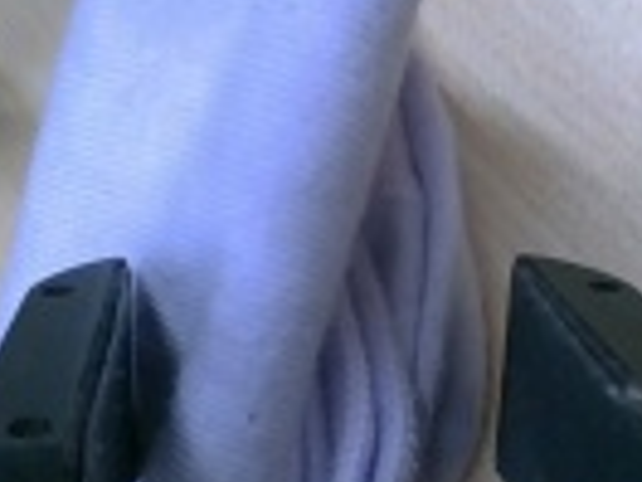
- Estimate depth: the surface at (284,275). Report lengths in millimeters.
- Approximately 99 millimetres
- Estimate the camera's range to the surface at (537,236). Report lengths in millimeters.
- Approximately 118 millimetres
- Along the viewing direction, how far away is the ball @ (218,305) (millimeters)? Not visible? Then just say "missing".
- missing
- Looking at this photo, what's the depth of the cloth @ (245,114) (millimeters)? Not visible? Then just say "missing".
- Approximately 101 millimetres
